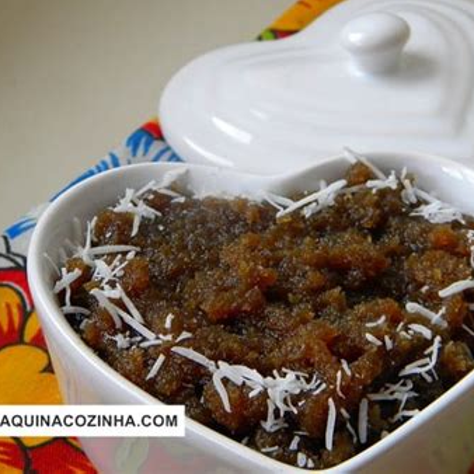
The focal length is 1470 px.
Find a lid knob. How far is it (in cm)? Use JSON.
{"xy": [375, 41], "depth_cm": 41.0}
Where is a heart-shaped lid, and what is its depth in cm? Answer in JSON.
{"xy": [365, 91], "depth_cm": 41.6}
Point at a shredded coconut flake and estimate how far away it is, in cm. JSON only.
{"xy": [463, 288], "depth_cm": 32.0}
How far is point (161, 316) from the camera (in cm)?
31.6
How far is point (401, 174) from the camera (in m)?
0.352
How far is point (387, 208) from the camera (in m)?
0.340
